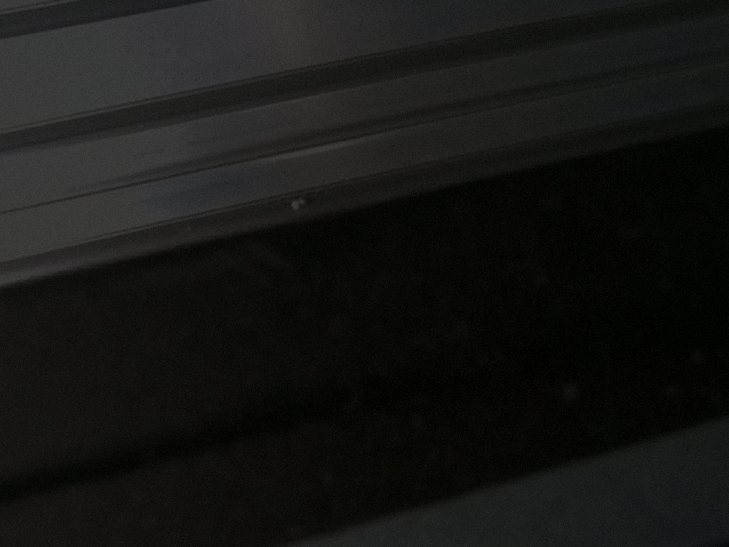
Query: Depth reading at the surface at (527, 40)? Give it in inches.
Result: Approx. 8.7 inches.
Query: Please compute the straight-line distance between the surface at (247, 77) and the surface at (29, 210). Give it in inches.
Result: Approx. 3.1 inches.
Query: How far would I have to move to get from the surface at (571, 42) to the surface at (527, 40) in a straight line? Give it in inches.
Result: Approx. 0.6 inches.
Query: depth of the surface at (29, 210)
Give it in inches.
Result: Approx. 8.5 inches.
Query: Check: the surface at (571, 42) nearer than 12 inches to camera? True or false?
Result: True.
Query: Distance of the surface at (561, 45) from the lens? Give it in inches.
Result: Approx. 8.7 inches.
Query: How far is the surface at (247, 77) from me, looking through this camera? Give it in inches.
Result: Approx. 8.7 inches.
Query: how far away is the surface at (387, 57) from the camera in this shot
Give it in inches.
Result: Approx. 8.7 inches.
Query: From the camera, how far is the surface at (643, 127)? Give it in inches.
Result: Approx. 8.5 inches.
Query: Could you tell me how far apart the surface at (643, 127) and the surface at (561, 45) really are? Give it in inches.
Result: Approx. 1.6 inches.
